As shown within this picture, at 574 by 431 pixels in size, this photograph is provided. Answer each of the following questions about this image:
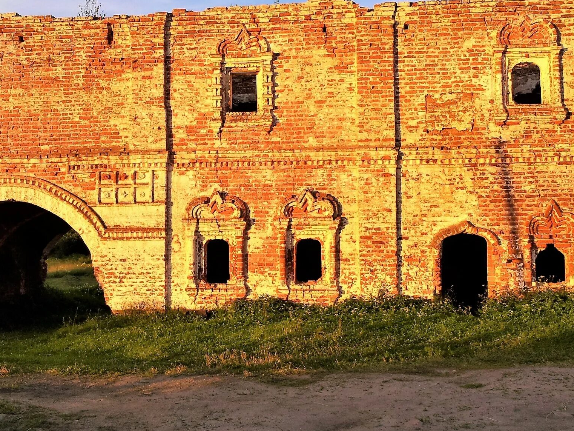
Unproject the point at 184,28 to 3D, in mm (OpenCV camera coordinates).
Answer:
(-1985, -3643, 12082)

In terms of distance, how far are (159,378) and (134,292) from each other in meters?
3.67

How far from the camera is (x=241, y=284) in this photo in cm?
1190

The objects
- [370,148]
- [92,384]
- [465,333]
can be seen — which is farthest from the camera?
[370,148]

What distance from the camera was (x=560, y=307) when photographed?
35.3ft

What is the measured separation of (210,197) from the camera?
471 inches

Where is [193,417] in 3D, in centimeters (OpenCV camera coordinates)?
(-100, 214, 688)

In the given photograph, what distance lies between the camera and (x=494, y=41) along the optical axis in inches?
462

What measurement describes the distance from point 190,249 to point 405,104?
484cm

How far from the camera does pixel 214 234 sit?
39.3ft

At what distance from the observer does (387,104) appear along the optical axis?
38.4ft

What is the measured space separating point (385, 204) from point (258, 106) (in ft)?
9.92

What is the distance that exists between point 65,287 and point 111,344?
10.5 m

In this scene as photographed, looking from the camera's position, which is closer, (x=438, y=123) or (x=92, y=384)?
(x=92, y=384)

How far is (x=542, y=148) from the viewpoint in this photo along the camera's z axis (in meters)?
11.6

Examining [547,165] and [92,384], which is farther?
[547,165]

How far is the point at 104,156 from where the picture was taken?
471 inches

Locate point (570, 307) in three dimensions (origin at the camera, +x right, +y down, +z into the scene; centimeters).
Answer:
(462, 149, 1074)

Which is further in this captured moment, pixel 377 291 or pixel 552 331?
pixel 377 291

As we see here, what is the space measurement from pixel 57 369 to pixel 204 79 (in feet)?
19.3

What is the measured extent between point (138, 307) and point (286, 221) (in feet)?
10.5

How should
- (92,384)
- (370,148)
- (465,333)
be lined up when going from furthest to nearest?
1. (370,148)
2. (465,333)
3. (92,384)

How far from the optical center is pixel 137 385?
8.27m
